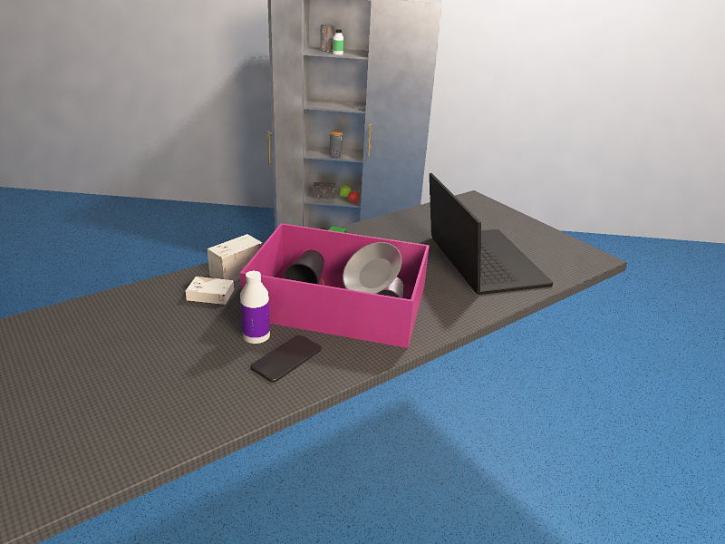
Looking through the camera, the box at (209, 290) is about 1.4 m away.
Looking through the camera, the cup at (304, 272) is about 1.5 m away.
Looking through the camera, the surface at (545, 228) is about 1.8 m away.
